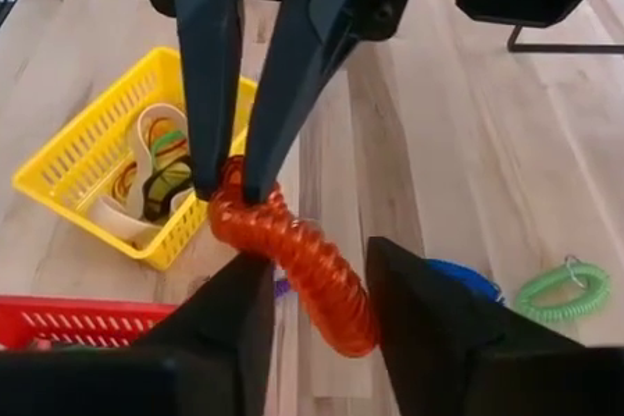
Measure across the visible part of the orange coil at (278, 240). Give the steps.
Physical span ≈ 4.7 cm
Endpoints: (220, 184), (380, 338)
Span in pixels = √((380 - 220)² + (338 - 184)²) = 222 px
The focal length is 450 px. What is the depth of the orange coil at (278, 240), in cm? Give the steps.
Depth = focal length × physical span / span in pixels = 450 × 4.7 / 222 = 9.5 cm
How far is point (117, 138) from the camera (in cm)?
34.8
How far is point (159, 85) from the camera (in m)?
0.37
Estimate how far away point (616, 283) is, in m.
0.30
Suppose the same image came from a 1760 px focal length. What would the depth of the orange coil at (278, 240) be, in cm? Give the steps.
Depth = focal length × physical span / span in pixels = 1760 × 4.7 / 222 = 37.3 cm
